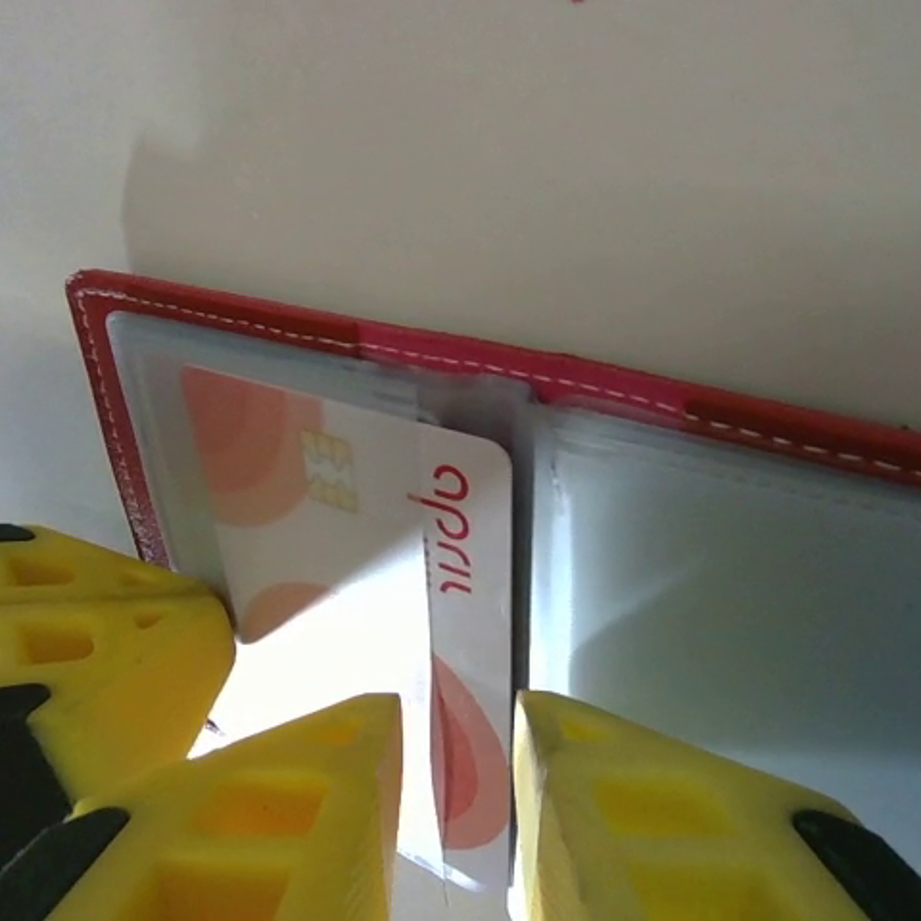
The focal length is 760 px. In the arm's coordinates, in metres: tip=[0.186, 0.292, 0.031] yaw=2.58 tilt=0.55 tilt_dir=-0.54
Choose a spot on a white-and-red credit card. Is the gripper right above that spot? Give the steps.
White-and-red credit card: at (463, 520)
Going straight down, the gripper lands at: (509, 667)
Error right in the picture ≈ -0.007 m
Error up in the picture ≈ 0.023 m
Picture right, in the arm's axes = (cos(yaw), sin(yaw)) = (cos(2.58), sin(2.58)) = (-0.846, 0.533)
Picture up, in the arm's axes = (-sin(yaw), cos(yaw)) = (-0.533, -0.846)
Move = error right × picture right + error up × picture up = -0.007 × (-0.846, 0.533) + 0.023 × (-0.533, -0.846) = (-0.006, -0.023) m
New position = tip + move = (0.186, 0.292) + (-0.006, -0.023) = (0.180, 0.269) m
Length of the move = √((-0.006)² + (-0.023)²) = 0.024 m
Lined up (within 0.02 m)? 0.024 ≥ 0.02, so no
